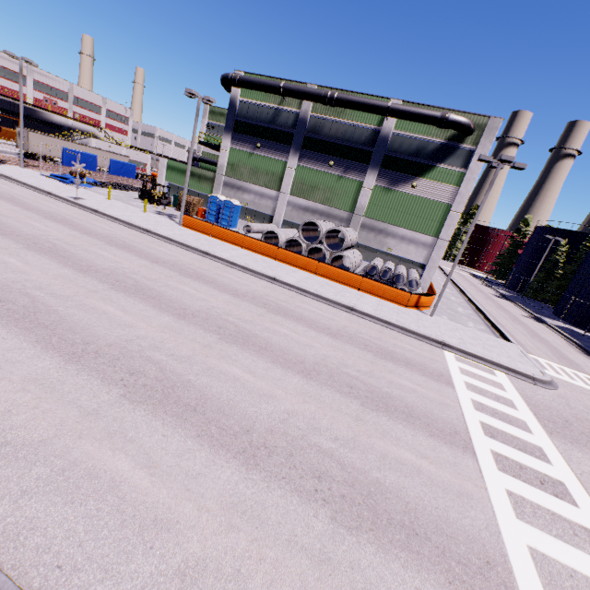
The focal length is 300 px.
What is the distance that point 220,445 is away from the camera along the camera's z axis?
604 cm

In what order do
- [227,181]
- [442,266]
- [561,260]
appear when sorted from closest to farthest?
[227,181]
[561,260]
[442,266]

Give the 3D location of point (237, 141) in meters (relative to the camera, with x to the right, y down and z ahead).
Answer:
(-6.13, -16.32, 31.38)

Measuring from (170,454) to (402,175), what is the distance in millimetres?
27936

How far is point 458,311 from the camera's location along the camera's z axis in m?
25.8

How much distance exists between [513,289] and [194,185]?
57697mm

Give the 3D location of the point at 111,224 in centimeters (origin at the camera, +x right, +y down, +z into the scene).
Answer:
(-1259, -483, 2019)

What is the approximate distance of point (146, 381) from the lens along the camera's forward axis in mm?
7172

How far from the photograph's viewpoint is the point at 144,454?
5.40 meters

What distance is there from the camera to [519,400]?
11945 millimetres

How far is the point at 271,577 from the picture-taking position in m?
4.21

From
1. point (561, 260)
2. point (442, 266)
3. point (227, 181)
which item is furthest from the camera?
point (442, 266)

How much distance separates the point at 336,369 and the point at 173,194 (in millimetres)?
33442

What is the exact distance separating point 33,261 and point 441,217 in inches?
1105

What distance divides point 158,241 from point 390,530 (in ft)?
63.9

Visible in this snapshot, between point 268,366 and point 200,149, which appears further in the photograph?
point 200,149

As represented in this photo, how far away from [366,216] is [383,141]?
21.5 ft

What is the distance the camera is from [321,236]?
2388 cm

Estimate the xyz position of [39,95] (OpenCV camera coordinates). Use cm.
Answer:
(-5385, -4201, 6209)

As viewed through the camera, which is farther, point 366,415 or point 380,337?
point 380,337

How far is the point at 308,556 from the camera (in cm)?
459

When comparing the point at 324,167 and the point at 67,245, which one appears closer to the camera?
the point at 67,245

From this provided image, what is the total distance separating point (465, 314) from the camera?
82.7ft
